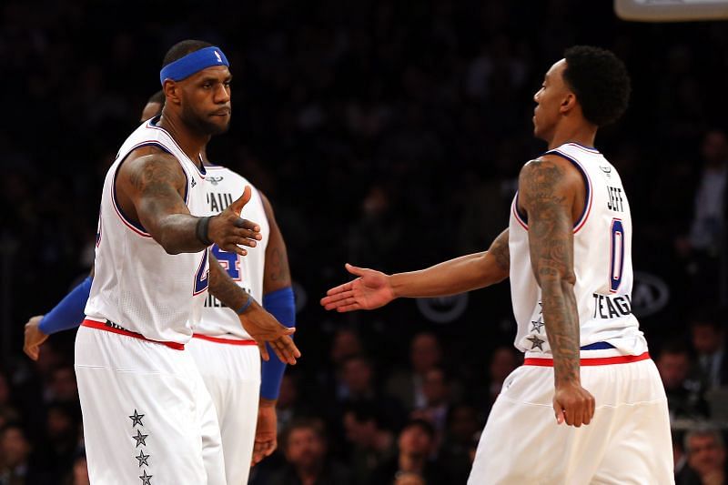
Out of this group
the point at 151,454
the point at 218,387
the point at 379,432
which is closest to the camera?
the point at 151,454

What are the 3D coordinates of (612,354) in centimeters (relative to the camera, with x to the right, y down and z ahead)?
(99, 44, 966)

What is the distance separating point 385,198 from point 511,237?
44.2 ft

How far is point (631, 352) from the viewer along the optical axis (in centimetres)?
972

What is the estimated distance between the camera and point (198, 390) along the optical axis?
32.7 feet

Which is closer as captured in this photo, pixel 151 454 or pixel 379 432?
pixel 151 454

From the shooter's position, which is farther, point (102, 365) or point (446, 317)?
point (446, 317)

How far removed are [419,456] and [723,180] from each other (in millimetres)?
5502

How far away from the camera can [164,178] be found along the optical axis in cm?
946

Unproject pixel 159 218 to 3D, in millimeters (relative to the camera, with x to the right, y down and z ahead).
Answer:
(-765, -89, 9117)

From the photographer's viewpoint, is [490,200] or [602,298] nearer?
[602,298]

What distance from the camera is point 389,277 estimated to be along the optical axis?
10969 millimetres

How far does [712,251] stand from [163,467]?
11515 millimetres

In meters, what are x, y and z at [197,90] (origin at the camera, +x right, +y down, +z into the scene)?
(-0.72, -0.65, 10.48)

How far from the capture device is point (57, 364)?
22.2 metres

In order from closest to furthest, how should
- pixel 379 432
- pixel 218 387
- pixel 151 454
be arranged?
pixel 151 454 → pixel 218 387 → pixel 379 432

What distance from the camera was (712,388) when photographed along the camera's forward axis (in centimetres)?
1897

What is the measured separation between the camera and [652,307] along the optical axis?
2016 centimetres

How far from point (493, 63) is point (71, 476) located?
9.28m

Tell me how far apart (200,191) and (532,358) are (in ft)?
5.58

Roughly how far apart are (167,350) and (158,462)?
636mm

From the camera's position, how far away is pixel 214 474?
1016cm

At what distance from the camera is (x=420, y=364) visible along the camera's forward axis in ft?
68.2
